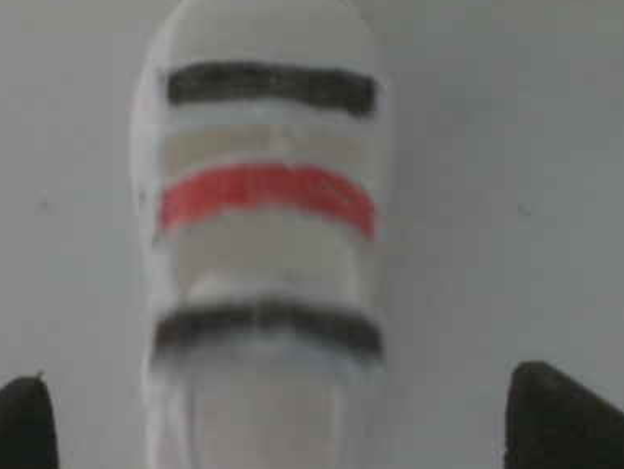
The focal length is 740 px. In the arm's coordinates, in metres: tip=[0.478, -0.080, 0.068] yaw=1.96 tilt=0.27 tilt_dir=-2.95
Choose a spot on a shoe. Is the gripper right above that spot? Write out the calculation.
Shoe: pixel (260, 221)
Going straight down, the gripper lands at: (273, 361)
Error right in the picture ≈ -0.001 m
Error up in the picture ≈ 0.029 m
Picture right, in the arm's axes = (cos(yaw), sin(yaw)) = (cos(1.96), sin(1.96)) = (-0.379, 0.925)
Picture up, in the arm's axes = (-sin(yaw), cos(yaw)) = (-0.925, -0.379)
Move = error right × picture right + error up × picture up = -0.001 × (-0.379, 0.925) + 0.029 × (-0.925, -0.379) = (-0.026, -0.012) m
Goal = tip + move = (0.478, -0.080) + (-0.026, -0.012) = (0.452, -0.092) m
Length of the move = √((-0.026)² + (-0.012)²) = 0.029 m
Lined up (within 0.02 m)? 0.029 ≥ 0.02, so no
